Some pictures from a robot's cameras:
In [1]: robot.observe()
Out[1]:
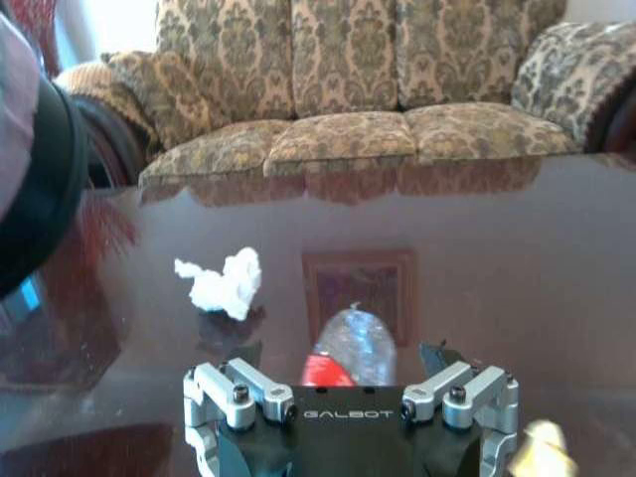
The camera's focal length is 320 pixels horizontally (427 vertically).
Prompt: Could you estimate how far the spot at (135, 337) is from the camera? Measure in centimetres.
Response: 41.6 cm.

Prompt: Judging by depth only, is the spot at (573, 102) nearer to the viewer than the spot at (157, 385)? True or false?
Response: False.

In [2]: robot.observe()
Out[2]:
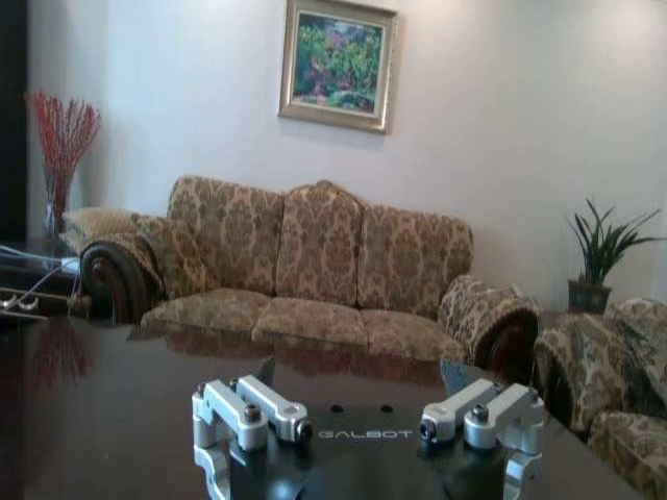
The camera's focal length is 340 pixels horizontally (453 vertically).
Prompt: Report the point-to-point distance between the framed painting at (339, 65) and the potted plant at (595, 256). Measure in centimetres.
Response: 209.7 cm.

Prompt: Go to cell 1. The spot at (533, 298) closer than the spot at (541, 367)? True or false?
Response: False.

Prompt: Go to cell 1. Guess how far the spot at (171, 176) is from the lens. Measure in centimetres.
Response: 127.0 cm.

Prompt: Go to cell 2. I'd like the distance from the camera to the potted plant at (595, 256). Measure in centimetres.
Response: 236.8 cm.

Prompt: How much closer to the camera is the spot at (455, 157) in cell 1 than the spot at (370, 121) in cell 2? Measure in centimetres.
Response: 143.6 cm.

